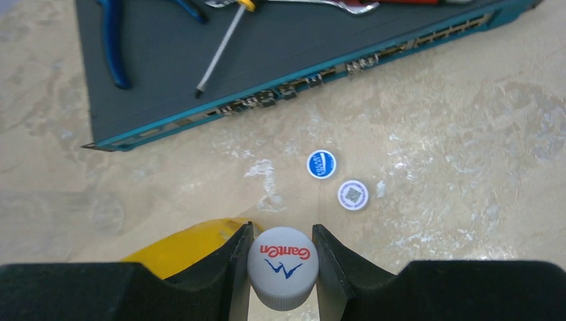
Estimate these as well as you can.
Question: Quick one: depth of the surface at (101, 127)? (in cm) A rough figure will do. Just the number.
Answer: 32

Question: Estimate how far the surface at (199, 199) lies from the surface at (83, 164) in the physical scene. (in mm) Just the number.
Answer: 177

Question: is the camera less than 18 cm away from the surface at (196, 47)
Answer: no

